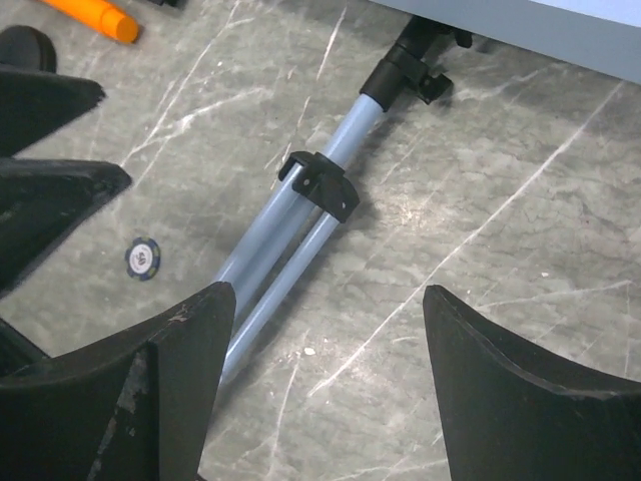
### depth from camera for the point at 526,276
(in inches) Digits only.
10.7

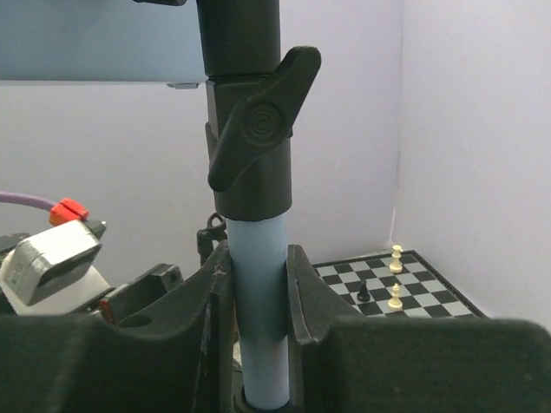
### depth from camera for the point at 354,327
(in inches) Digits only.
1.5

